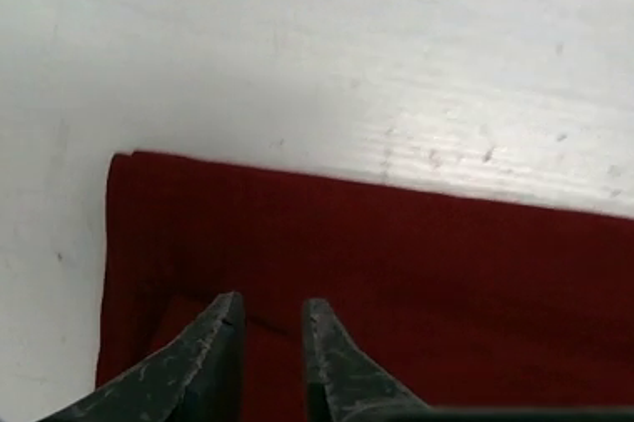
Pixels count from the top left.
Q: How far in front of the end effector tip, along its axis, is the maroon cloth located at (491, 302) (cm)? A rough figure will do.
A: 4 cm
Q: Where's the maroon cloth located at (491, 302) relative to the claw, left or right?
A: right
